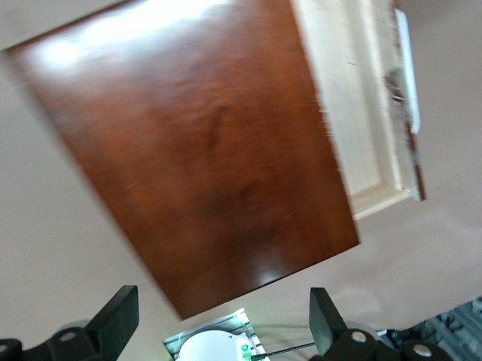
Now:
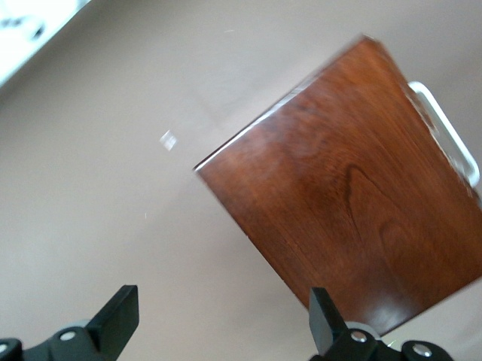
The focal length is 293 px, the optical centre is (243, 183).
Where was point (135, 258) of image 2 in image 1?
out of view
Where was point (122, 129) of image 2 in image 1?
out of view
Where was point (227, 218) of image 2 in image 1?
hidden
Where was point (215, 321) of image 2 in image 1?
[63, 264]
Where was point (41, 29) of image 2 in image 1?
out of view
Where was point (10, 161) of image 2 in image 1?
out of view
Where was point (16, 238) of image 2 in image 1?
out of view
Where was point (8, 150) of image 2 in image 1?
out of view
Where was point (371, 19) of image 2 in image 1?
out of view
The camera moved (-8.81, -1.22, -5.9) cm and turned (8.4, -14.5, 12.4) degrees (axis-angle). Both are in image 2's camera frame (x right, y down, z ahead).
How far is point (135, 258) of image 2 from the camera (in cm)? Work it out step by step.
Same point in image 1: out of view, so can't triangulate
Depth by eye ≈ 62.0 cm
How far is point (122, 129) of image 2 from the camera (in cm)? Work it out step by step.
Same point in image 1: out of view, so can't triangulate
Depth by eye ≈ 56.6 cm
